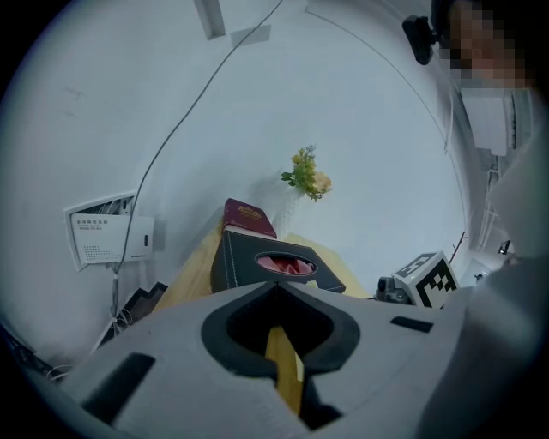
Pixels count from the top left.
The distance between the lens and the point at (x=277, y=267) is 7.8 inches.
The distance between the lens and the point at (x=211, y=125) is 17.3 inches.
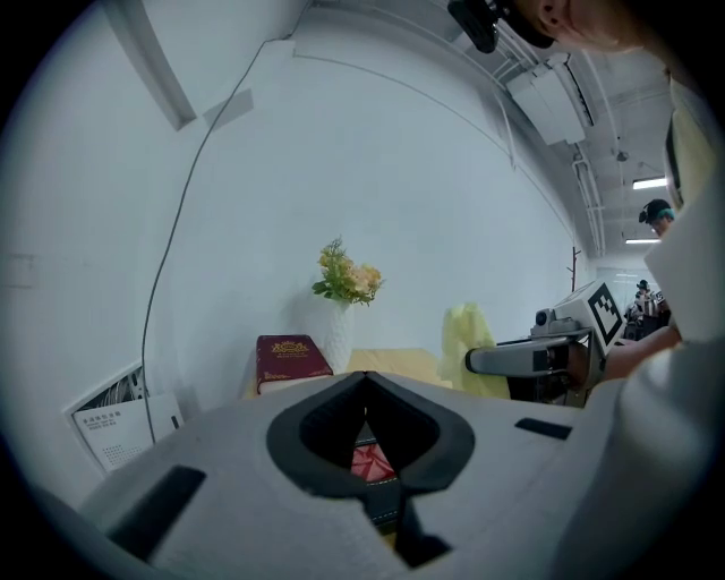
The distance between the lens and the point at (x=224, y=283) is 17.6 inches.
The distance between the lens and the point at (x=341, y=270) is 15.5 inches.
